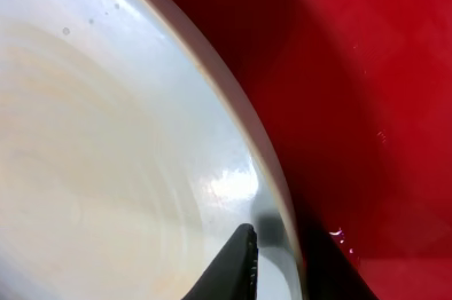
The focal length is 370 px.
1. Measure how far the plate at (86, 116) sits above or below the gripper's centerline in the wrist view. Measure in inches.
up 1.0
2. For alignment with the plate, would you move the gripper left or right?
left
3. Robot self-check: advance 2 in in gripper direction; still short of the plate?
no
